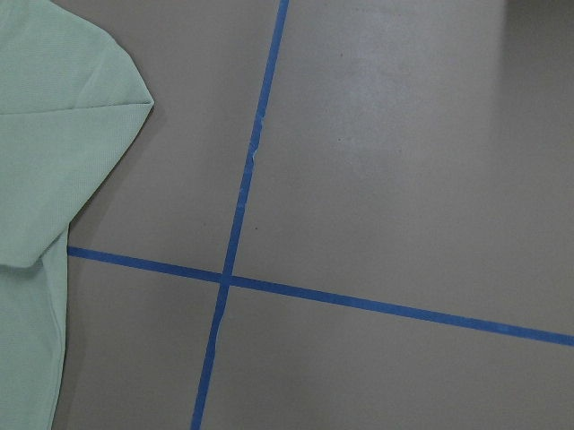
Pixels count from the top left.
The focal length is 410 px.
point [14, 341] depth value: 422 millimeters
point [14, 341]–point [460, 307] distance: 453 millimeters
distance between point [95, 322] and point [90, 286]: 37 millimeters
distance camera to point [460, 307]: 413 millimeters
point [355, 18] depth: 468 millimeters
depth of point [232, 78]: 462 millimeters
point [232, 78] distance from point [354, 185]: 181 millimeters
